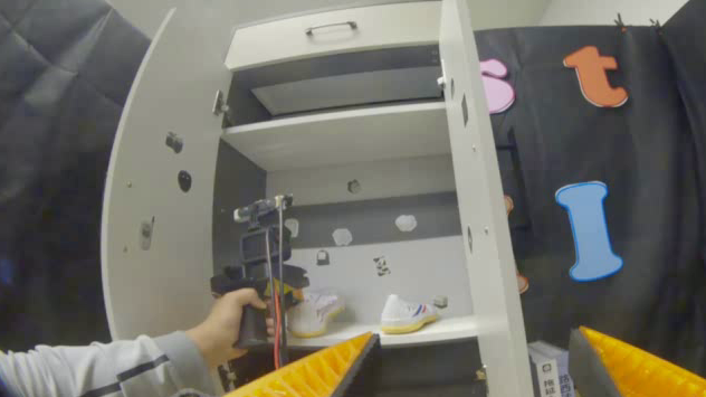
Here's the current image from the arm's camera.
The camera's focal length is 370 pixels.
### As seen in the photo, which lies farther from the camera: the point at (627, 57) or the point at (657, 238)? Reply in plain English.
the point at (627, 57)

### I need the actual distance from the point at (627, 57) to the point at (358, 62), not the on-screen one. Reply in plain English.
About 38.8in.

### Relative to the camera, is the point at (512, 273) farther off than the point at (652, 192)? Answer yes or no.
No

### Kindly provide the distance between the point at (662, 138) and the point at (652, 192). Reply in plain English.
I'd say 8.9in.

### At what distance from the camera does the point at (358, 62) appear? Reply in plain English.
Roughly 30.7in from the viewpoint.

